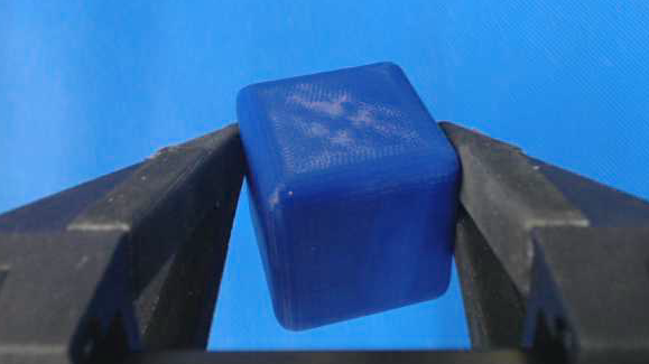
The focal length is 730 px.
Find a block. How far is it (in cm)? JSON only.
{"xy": [346, 192], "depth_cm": 13.5}
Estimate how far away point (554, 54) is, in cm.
24.4
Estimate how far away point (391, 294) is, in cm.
15.0
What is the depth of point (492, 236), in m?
0.12
